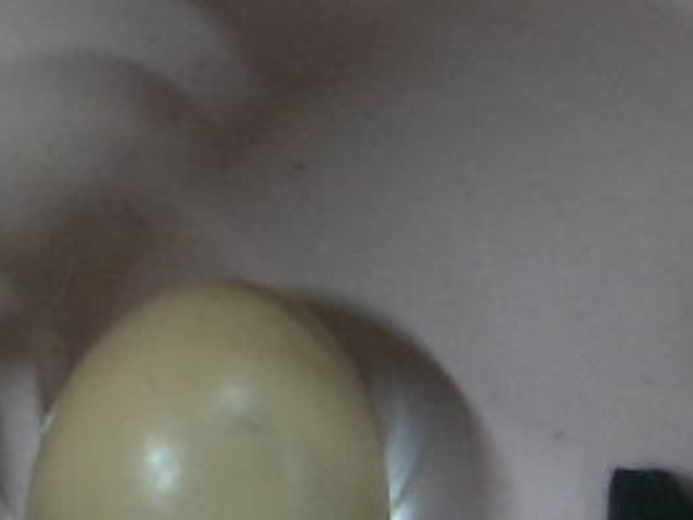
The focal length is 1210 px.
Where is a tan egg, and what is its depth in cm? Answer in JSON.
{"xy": [210, 479], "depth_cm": 12.8}
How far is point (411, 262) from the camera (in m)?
0.154
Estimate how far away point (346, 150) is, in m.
0.150
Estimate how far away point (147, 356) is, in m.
0.132
